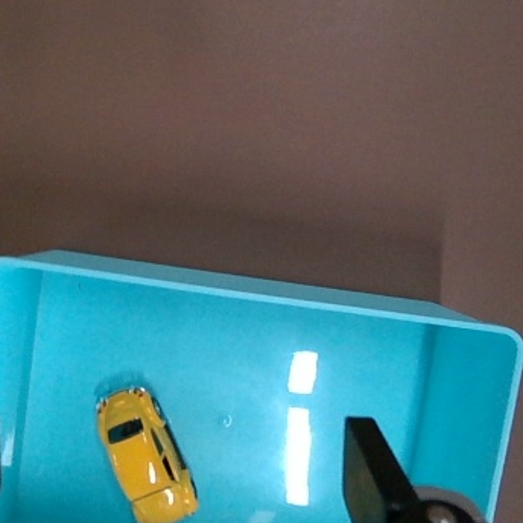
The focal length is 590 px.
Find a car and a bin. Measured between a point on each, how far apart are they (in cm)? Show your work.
Car: at (146, 458), depth ≈ 41.3 cm
Bin: at (470, 380), depth ≈ 39.4 cm
Offset in the image plane ≈ 22.8 cm
Depth offset = 41.3 - 39.4 = 1.9 cm
Total distance = sqrt(offset in the image plane^2 + depth offset^2) = sqrt(22.8^2 + 1.9^2) = 22.9 cm
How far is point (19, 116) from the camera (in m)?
0.425
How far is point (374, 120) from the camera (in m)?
0.427
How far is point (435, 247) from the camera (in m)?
0.436
